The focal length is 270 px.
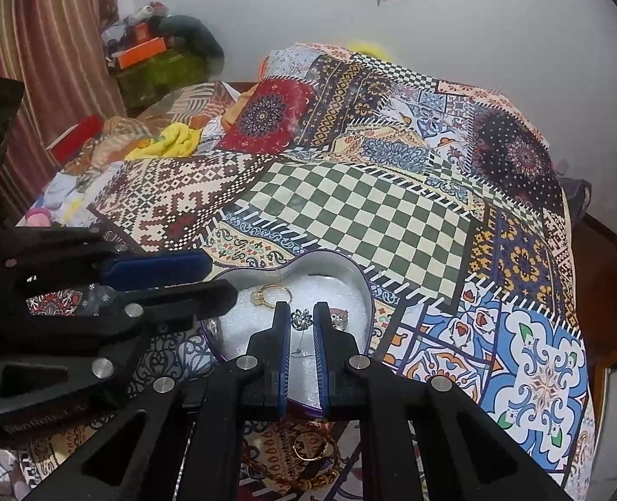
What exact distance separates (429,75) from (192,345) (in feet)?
4.65

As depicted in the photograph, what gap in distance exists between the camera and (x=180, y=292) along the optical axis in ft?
0.32

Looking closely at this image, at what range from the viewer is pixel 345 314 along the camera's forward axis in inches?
5.84

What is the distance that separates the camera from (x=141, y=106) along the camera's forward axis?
4.091 feet

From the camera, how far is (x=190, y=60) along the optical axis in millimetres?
1186

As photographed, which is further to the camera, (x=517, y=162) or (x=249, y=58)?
(x=249, y=58)

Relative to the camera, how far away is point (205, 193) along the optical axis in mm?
256

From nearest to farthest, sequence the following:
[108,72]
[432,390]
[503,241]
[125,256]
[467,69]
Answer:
1. [432,390]
2. [125,256]
3. [503,241]
4. [467,69]
5. [108,72]

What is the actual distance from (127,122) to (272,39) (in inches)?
36.58

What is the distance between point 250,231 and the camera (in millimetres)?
226

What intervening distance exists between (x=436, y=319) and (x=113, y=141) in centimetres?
100.7

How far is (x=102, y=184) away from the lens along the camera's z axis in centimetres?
29.9

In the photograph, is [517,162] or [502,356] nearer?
[502,356]

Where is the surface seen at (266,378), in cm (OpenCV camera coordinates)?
(-1.2, 3.9, 7.4)

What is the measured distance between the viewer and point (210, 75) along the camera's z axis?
1434 mm

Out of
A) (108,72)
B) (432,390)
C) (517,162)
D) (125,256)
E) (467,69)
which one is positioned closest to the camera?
(432,390)

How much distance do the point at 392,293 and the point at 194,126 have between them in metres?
0.84

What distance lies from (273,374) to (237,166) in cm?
24.7

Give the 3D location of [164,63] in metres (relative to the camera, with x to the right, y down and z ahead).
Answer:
(-0.797, -1.049, 1.050)

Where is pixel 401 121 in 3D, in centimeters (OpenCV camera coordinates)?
(18.1, -24.7, 44.8)

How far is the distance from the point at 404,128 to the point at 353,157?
0.12 metres

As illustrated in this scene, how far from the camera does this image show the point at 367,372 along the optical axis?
7.5cm
